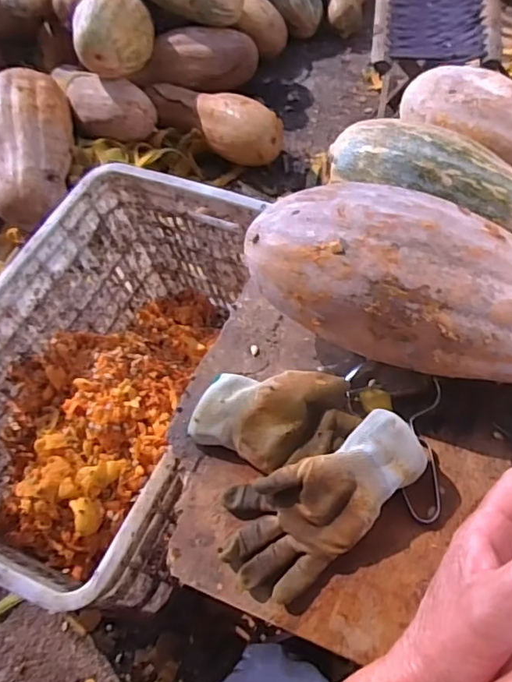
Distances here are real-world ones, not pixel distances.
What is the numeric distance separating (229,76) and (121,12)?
25.0 centimetres

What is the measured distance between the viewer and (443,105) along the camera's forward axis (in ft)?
2.00

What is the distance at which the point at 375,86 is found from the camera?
1.28m

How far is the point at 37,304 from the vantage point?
2.585 ft

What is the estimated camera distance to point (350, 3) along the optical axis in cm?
132.9

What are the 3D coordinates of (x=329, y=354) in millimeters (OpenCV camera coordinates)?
(84, 18, 578)

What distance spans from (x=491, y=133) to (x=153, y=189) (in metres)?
0.46

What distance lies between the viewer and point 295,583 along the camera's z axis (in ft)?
1.50

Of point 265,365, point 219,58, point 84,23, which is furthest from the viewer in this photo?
point 219,58

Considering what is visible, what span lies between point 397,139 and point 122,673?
0.74 metres

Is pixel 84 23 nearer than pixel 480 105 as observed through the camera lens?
No

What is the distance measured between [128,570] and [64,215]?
1.574ft

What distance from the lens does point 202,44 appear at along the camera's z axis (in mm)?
1236

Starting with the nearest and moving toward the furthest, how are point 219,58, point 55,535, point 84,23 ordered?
point 55,535, point 84,23, point 219,58

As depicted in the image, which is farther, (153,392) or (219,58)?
(219,58)

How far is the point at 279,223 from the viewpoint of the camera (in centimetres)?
49.3

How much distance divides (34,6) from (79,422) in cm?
101.7

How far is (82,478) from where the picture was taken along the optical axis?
27.33 inches

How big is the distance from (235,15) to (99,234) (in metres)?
0.69

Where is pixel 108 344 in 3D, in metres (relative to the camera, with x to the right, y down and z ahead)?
(-0.200, 0.012, 0.817)

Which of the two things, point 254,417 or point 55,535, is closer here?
point 254,417

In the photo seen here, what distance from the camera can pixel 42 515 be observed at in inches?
27.13

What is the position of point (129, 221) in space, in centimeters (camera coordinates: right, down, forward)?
(-18.4, -17.7, 90.1)
